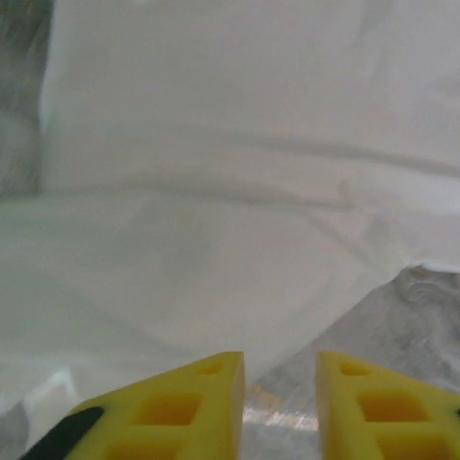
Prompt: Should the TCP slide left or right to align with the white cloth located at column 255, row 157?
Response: left

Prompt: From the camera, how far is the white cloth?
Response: approximately 178 mm

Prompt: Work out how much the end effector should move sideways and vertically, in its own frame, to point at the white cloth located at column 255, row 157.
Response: 11 mm to the left, 26 mm up

